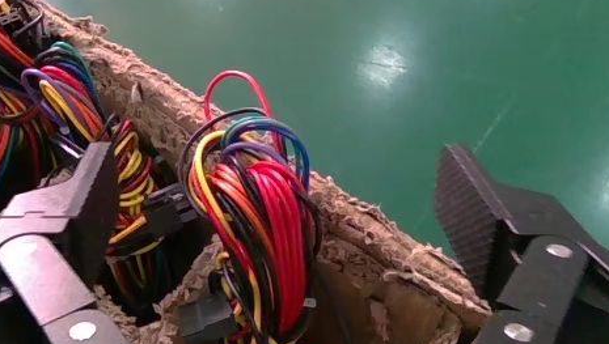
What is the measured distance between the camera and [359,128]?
1.514 metres

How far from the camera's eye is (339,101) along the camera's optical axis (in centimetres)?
156.1

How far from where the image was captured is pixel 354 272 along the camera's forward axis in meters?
0.191

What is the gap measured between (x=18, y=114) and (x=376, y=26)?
1.583 metres

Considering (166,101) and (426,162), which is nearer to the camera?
(166,101)

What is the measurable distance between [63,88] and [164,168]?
0.061 meters

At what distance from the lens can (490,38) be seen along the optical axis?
1702mm

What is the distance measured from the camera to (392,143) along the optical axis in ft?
4.879

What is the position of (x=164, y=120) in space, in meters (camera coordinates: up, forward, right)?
(0.020, 0.217, -0.055)

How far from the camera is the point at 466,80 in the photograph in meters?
1.611

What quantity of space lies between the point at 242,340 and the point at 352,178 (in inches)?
49.18

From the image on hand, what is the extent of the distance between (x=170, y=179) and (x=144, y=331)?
6.5 cm

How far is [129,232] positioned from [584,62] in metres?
1.702

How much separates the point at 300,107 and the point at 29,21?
1338 millimetres

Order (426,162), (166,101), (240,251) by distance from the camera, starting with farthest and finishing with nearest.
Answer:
1. (426,162)
2. (166,101)
3. (240,251)

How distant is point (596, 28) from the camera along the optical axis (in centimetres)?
172.5

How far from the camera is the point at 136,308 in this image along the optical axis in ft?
0.737

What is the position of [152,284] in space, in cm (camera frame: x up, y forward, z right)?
(-4.5, 22.4, -6.1)

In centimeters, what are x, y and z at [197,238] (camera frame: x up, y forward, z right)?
(-2.5, 21.7, -4.1)

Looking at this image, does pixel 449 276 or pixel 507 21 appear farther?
pixel 507 21

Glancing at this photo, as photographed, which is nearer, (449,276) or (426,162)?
(449,276)

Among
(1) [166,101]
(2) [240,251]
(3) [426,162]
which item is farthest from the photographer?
(3) [426,162]

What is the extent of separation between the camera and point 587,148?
1.491m
